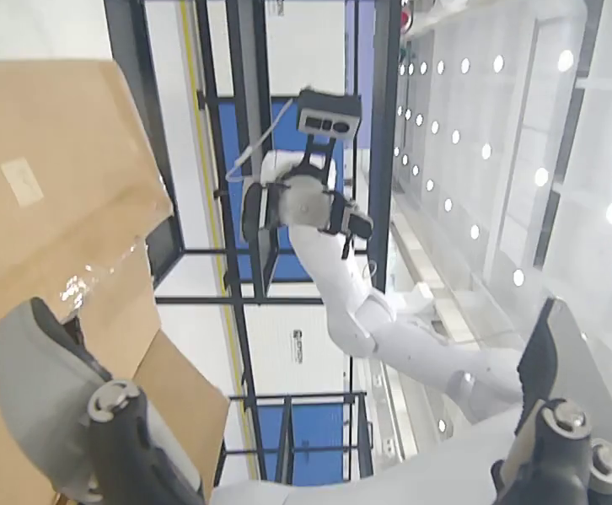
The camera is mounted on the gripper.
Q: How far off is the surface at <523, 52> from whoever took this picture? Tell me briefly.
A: Maybe 464.2 cm.
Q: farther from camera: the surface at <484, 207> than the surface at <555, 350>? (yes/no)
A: Yes.
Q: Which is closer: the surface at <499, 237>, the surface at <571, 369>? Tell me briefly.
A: Should be the surface at <571, 369>.
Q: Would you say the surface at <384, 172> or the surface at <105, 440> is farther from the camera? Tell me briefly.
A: I think the surface at <384, 172>.
